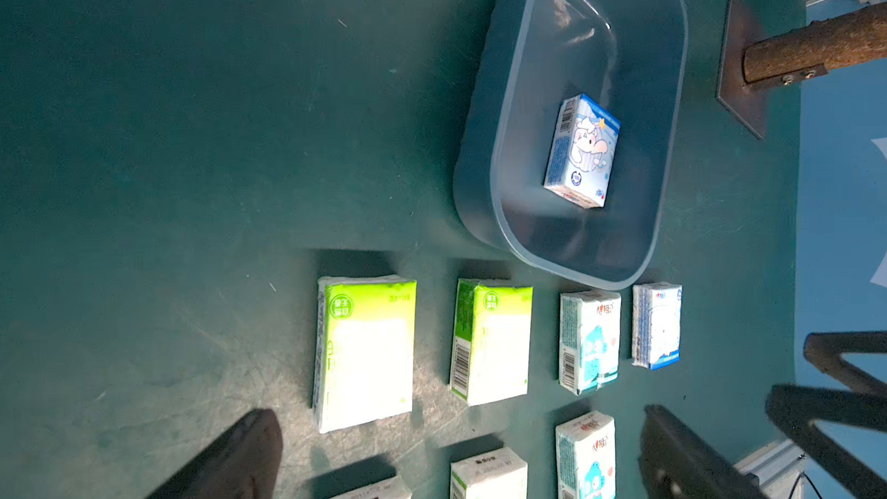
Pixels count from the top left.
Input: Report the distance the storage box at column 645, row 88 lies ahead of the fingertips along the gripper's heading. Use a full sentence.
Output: Along the gripper's pointing direction, the storage box at column 645, row 88 lies ahead of the fingertips by 24.5 cm.
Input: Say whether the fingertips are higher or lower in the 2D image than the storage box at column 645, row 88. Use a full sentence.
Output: In the 2D image, the fingertips appear lower than the storage box at column 645, row 88.
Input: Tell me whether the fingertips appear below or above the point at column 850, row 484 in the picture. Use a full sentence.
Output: In the picture, the fingertips are above the point at column 850, row 484.
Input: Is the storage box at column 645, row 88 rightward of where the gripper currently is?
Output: yep
